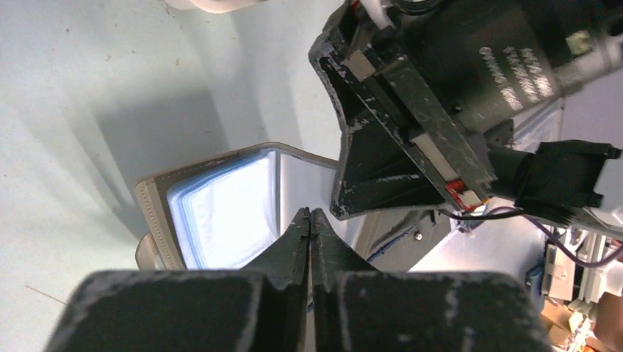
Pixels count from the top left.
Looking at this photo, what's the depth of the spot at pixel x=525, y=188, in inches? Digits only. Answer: 13.6
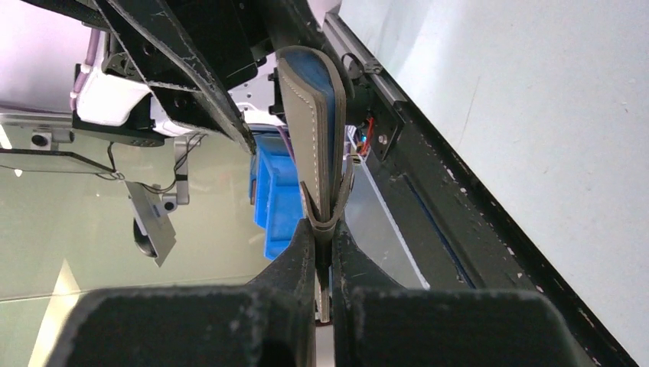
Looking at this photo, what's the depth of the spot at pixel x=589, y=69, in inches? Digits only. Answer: 8.9
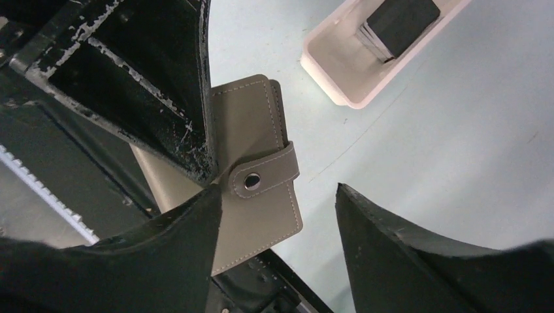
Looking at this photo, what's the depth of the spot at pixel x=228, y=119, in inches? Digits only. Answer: 5.5
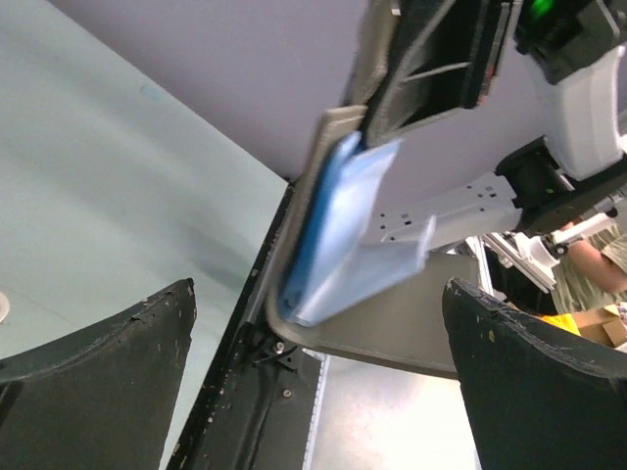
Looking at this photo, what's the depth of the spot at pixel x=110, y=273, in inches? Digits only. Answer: 17.8
